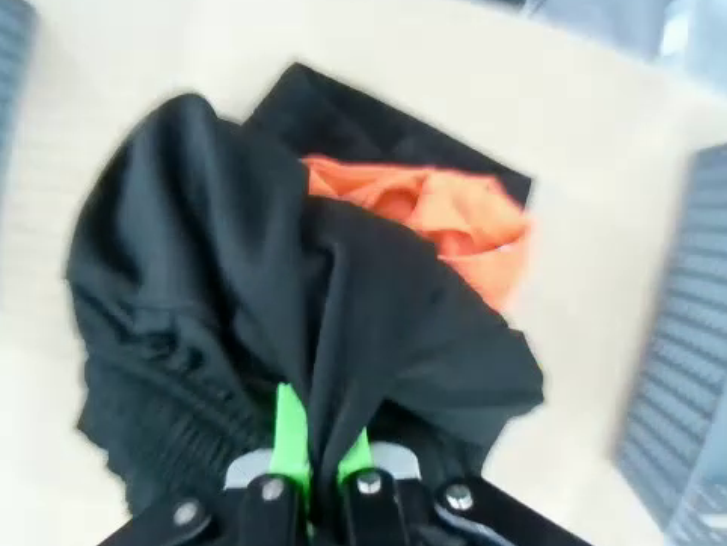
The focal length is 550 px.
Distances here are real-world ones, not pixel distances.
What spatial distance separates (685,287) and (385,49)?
284mm

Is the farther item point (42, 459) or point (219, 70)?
point (42, 459)

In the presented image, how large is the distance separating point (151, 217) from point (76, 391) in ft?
1.00

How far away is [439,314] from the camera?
0.15 metres

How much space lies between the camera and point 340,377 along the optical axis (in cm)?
12.9

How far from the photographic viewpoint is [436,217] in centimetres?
30.4

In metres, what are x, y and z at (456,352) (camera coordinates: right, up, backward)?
(0.026, -0.022, -0.150)

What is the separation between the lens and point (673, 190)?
390 mm

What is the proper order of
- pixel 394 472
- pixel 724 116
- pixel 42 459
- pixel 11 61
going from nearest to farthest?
pixel 394 472 < pixel 11 61 < pixel 724 116 < pixel 42 459

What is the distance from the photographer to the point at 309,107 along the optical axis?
0.34 m

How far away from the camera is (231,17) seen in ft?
1.21

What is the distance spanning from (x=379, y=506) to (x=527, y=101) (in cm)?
35.1

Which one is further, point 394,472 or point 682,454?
point 682,454

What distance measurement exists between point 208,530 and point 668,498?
0.34m

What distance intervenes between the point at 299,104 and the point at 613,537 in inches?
17.85

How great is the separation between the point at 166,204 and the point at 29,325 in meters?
0.32

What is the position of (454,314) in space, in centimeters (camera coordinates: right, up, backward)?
(2.6, -1.2, -15.2)

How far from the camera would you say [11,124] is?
374 mm

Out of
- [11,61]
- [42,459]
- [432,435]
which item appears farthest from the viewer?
[42,459]

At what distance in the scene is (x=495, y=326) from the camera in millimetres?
159

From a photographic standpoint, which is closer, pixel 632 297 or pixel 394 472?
pixel 394 472

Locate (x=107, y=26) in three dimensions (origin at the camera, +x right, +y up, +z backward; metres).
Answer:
(-0.199, 0.194, -0.368)

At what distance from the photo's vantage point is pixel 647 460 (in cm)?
35.8
